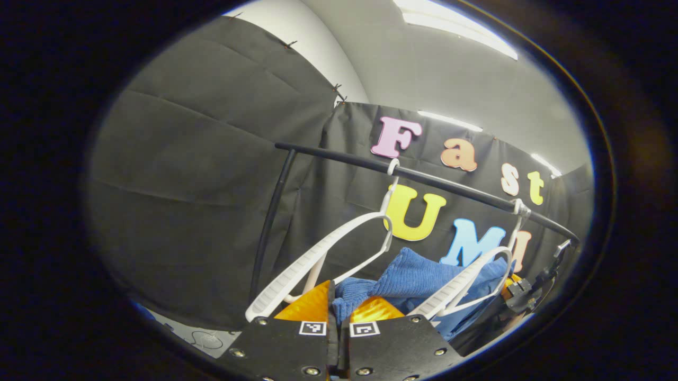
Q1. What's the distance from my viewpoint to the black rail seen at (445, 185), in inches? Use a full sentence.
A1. Judging by eye, the black rail seen at (445, 185) is 8.6 inches from the camera.

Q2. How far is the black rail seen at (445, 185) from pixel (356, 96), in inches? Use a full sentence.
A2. Taking depth into account, the black rail seen at (445, 185) and pixel (356, 96) are 94.9 inches apart.

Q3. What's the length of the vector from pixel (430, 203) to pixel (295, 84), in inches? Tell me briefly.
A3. Pixel (430, 203) and pixel (295, 84) sit about 44.0 inches from each other.

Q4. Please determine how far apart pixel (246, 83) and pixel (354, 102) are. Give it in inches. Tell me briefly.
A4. As the crow flies, pixel (246, 83) to pixel (354, 102) is 34.3 inches.

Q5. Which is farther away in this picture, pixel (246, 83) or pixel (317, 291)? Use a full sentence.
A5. Between pixel (246, 83) and pixel (317, 291), the one lying at greater depth is pixel (246, 83).

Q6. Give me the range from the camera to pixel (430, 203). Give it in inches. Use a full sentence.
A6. Relative to the camera, pixel (430, 203) sits at a depth of 31.6 inches.

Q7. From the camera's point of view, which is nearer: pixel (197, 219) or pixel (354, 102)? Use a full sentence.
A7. The nearer to the camera, of pixel (197, 219) and pixel (354, 102), is pixel (197, 219).

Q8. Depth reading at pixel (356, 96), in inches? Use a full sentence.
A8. The distance from the camera to pixel (356, 96) comes out to 80.5 inches.

